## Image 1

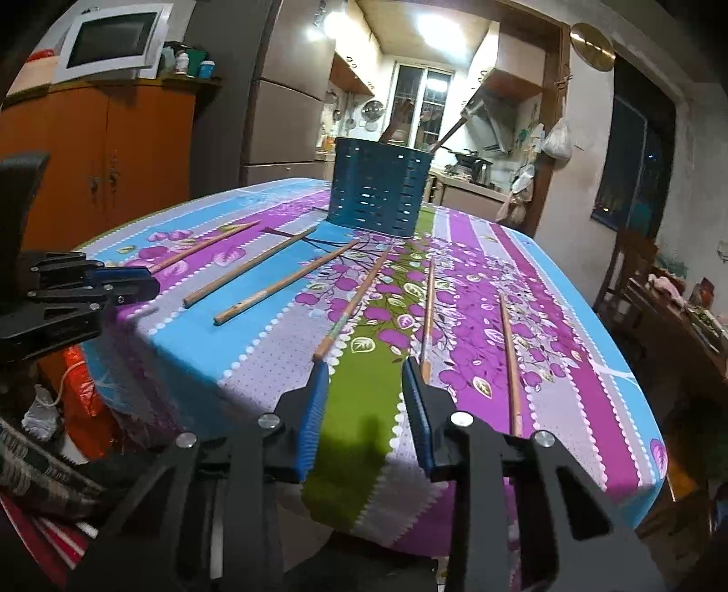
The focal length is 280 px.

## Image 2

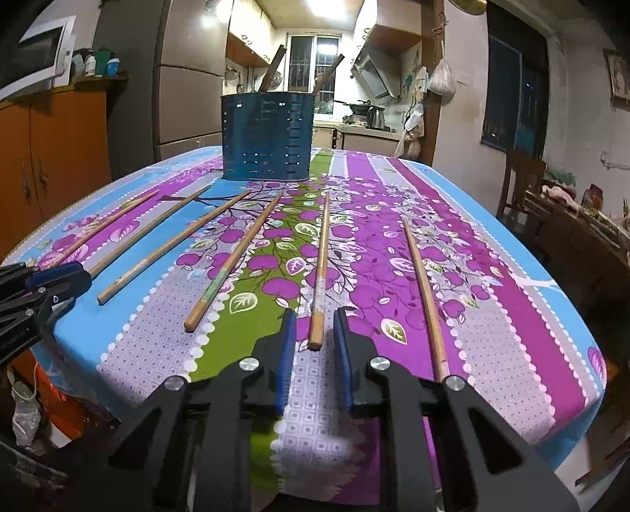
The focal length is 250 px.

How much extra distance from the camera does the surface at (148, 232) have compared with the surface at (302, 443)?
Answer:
About 13.6 cm.
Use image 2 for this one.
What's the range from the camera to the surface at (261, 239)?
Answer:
Approximately 21.1 cm.
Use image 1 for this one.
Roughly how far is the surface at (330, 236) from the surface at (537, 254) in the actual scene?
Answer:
It's about 47.5 cm.
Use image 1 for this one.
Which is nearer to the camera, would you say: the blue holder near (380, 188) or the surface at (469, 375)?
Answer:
The surface at (469, 375).
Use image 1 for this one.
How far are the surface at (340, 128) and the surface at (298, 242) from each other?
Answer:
Best guess: 342.8 cm.
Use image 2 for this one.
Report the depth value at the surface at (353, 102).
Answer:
I'd say 301.1 cm.
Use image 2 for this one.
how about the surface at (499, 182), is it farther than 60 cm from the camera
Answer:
Yes.
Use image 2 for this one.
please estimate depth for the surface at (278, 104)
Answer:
The depth is 30.4 cm.
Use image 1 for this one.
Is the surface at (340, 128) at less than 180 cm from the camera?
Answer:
No.
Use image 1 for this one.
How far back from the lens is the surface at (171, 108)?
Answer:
Roughly 63.2 cm.
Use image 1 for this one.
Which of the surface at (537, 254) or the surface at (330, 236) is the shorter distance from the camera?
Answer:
The surface at (330, 236).
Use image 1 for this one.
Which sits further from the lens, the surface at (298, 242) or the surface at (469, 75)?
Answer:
It would be the surface at (469, 75).
